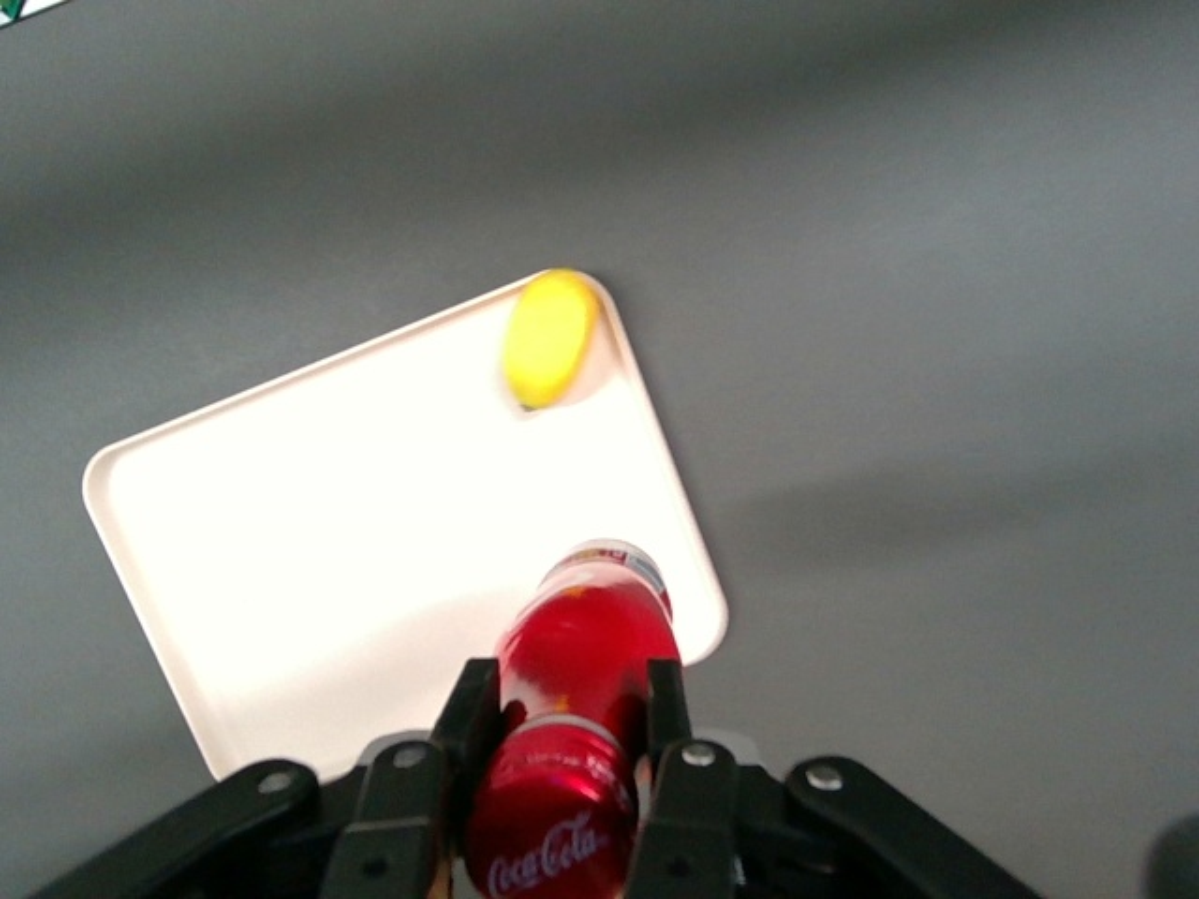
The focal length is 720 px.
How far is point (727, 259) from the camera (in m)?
0.44
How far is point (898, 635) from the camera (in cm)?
46.5
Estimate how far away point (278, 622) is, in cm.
48.7
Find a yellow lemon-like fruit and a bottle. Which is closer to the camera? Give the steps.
Yellow lemon-like fruit: pixel (555, 313), depth ≈ 40.4 cm
Bottle: pixel (551, 825), depth ≈ 11.3 cm
Comparison: 11.3 < 40.4
Closer to the camera: bottle
